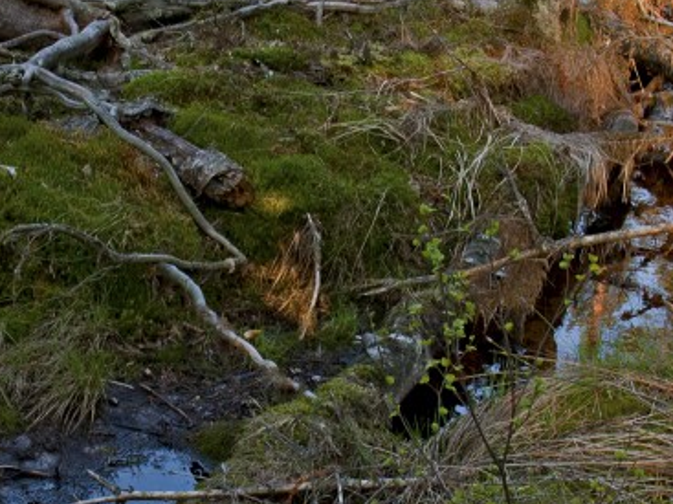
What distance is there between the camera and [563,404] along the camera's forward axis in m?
4.27

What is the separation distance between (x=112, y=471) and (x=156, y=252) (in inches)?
57.7

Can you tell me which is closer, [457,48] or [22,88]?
[22,88]

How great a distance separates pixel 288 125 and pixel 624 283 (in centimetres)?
231

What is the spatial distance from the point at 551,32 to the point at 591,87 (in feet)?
2.08

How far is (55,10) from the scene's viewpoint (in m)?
8.11

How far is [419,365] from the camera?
5183mm

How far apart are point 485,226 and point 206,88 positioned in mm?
2239

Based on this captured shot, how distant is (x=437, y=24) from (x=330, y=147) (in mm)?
2772

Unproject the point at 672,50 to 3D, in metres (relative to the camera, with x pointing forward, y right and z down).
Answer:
(9.36, 2.69, -1.64)

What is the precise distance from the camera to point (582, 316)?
6750 millimetres

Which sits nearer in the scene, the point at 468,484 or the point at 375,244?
the point at 468,484

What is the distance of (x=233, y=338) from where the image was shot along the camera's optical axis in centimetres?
549

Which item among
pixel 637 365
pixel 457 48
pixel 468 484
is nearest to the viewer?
pixel 468 484

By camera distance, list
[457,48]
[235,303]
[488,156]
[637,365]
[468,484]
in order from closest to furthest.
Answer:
[468,484], [637,365], [235,303], [488,156], [457,48]

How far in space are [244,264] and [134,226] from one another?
0.64 metres

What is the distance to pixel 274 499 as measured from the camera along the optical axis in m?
3.98

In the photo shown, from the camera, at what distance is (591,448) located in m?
3.81

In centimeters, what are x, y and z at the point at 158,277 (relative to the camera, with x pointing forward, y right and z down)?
(590, -96, 14)

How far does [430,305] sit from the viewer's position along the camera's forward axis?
19.3 ft

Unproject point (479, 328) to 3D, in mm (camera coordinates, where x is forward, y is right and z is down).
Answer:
(6141, 757, 414)

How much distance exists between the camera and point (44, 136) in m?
6.70
